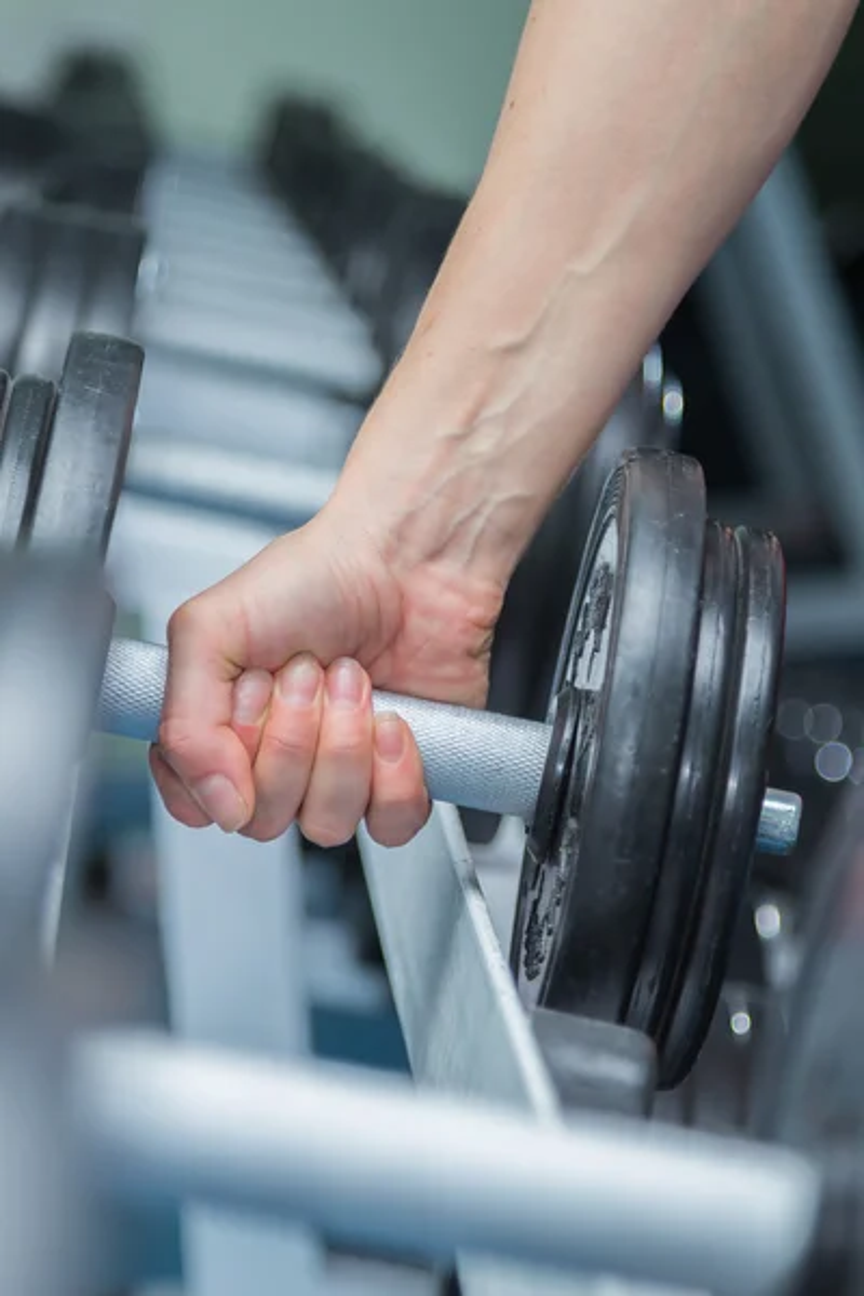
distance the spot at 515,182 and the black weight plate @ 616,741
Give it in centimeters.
22.3 cm.
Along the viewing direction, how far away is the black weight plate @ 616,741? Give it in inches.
28.9 in.
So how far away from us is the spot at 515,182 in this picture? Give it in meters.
0.865 m.
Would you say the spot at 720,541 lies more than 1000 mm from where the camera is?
No.
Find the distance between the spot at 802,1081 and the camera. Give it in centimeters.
60.9 cm.
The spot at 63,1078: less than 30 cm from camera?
No.
